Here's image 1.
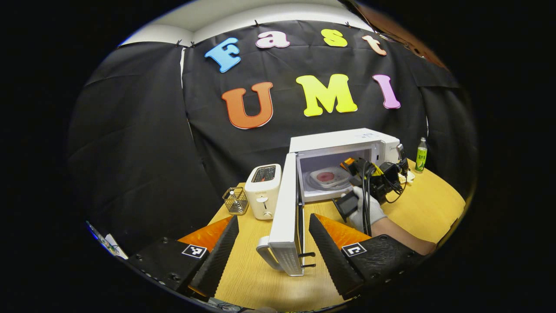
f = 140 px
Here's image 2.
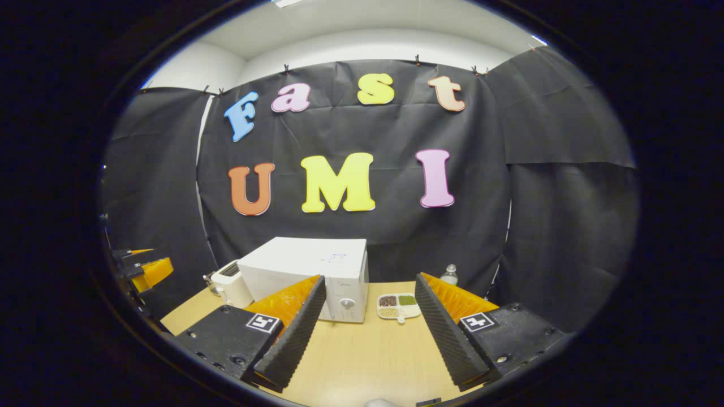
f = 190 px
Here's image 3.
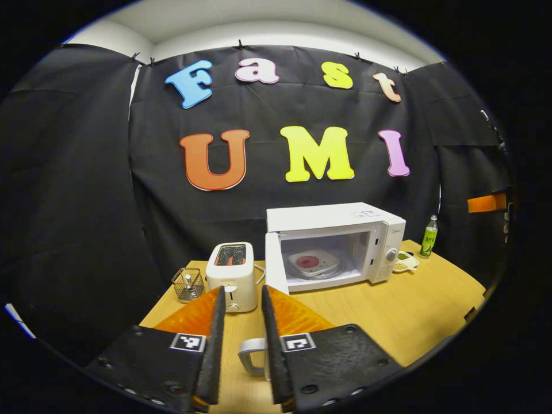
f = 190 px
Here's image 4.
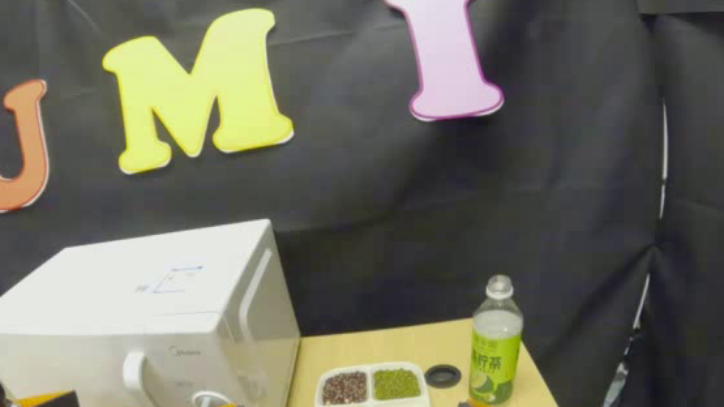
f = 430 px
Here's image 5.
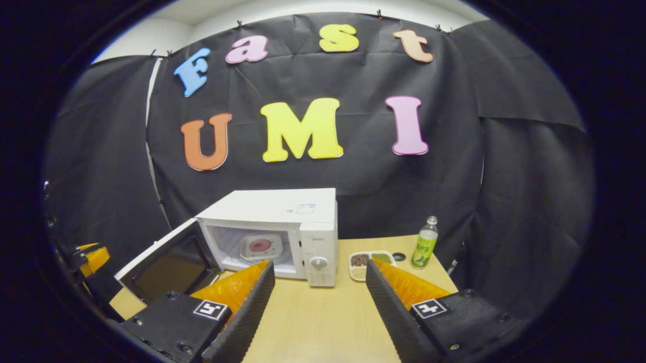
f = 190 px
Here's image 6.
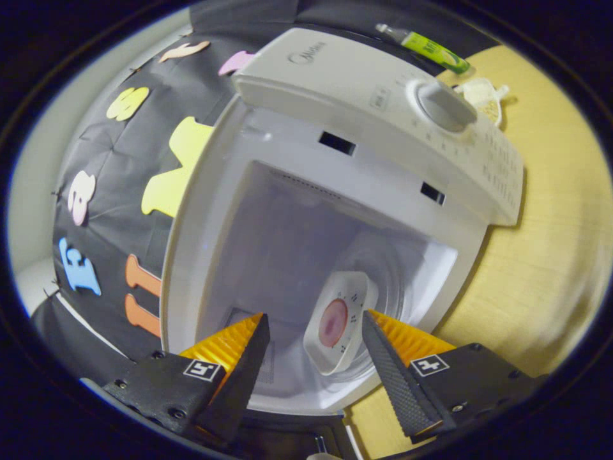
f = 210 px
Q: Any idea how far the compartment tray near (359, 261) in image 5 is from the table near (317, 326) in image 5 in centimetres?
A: 30.6 cm
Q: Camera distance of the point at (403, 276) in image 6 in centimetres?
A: 19.6 cm
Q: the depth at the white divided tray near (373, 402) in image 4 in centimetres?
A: 51.4 cm
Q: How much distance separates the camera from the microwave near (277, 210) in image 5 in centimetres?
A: 49.7 cm
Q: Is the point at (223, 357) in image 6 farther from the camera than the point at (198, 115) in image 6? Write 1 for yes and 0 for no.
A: 0
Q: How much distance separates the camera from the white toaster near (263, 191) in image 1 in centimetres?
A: 39.8 cm
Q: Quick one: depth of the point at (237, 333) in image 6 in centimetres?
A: 10.8 cm
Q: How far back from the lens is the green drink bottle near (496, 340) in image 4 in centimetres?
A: 44.3 cm
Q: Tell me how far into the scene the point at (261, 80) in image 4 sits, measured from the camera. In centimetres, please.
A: 72.9 cm
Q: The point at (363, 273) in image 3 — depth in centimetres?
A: 48.8 cm
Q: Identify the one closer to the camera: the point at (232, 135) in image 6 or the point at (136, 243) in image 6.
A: the point at (232, 135) in image 6
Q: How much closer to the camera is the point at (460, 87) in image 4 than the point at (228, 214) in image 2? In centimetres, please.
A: 14.0 cm
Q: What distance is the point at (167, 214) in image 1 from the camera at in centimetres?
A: 51.4 cm
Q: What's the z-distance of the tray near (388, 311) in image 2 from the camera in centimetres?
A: 54.5 cm
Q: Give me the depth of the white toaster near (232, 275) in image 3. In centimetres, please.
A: 37.0 cm
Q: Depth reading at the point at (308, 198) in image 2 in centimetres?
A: 87.2 cm
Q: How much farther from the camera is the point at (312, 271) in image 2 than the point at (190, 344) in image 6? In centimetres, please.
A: 33.5 cm
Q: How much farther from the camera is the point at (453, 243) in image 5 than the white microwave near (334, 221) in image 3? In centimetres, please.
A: 35.8 cm
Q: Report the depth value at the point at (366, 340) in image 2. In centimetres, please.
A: 41.2 cm
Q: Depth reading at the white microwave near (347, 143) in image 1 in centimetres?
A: 40.1 cm
